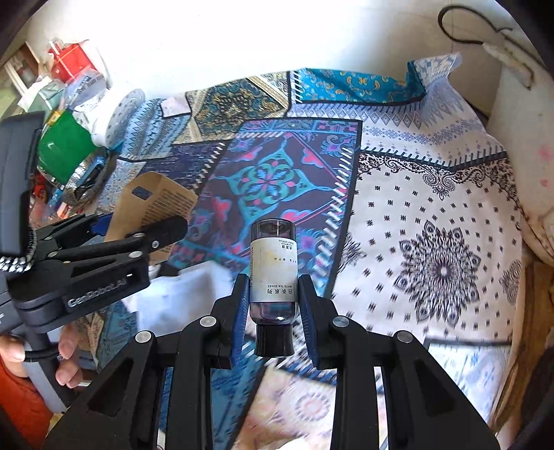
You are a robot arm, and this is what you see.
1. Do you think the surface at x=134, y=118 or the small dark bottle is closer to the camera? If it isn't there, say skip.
The small dark bottle.
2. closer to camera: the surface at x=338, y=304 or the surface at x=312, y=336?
The surface at x=312, y=336.
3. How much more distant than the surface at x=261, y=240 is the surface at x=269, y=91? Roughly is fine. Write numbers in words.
Twenty-one centimetres.
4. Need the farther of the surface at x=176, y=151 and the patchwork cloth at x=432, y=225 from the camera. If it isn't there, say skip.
The surface at x=176, y=151.
